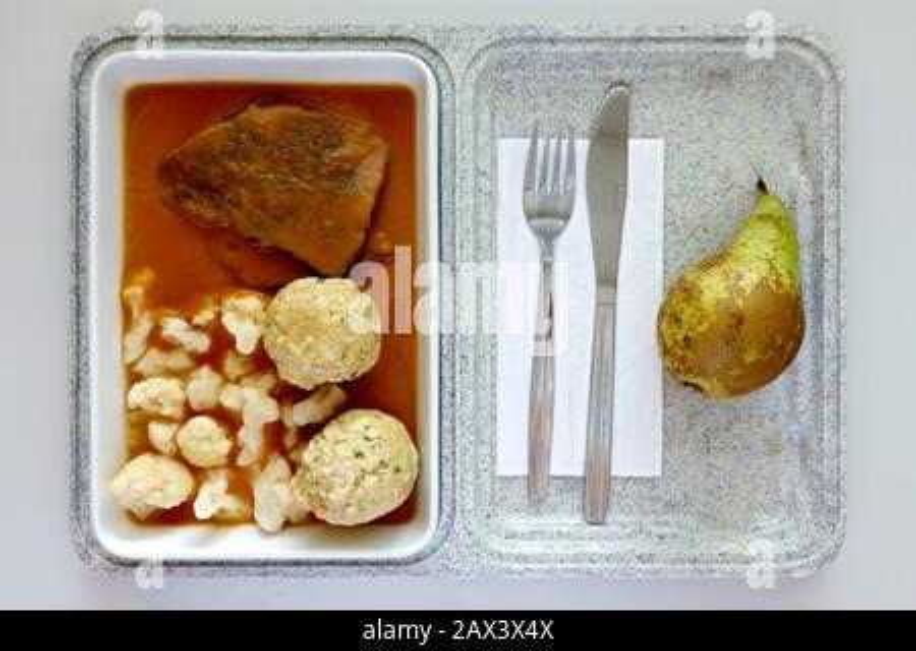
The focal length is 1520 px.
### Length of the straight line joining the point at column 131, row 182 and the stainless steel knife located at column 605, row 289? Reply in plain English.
Approximately 23.6 cm.

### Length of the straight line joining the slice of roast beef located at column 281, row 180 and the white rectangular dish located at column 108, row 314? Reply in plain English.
Approximately 10.5 cm.

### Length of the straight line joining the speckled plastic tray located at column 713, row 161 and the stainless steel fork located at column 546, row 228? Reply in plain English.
Approximately 8.9 cm.

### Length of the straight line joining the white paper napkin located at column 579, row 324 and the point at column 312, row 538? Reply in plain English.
Approximately 16.6 cm.

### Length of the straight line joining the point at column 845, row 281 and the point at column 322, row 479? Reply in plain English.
Approximately 27.0 cm.

